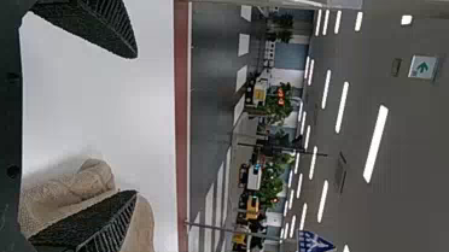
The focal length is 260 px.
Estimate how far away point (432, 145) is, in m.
2.67
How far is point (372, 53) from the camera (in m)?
4.73
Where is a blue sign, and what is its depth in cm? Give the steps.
Position in the image: (315, 247)
Opposite edges: (298, 244), (332, 244)
Apparent size = 332 - 298 = 34 px
True size ~ 43.6 cm
Distance from the camera = focal length * true size / apparent size = 260 * 43.6 / 34 = 333.4 cm
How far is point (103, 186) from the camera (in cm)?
33.5
